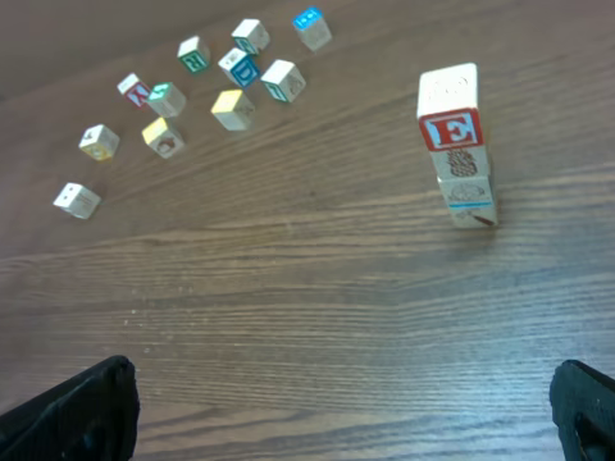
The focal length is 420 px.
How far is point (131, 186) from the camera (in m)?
0.491
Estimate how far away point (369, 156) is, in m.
0.370
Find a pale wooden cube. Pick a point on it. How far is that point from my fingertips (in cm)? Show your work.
Where the fingertips would meet: pixel (352, 380), depth ≈ 9.5 cm
Pale wooden cube: pixel (285, 82), depth ≈ 43.3 cm
Ahead = object depth - fingertip depth = 43.3 - 9.5 = 33.8 cm
Right of the fingertips ≈ -7.1 cm
Down from the fingertips ≈ -18.7 cm
Distance = √(ahead² + right² + down²) = √(33.8² + (-7.1)² + (-18.7)²) = 39.3 cm
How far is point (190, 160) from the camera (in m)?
0.470
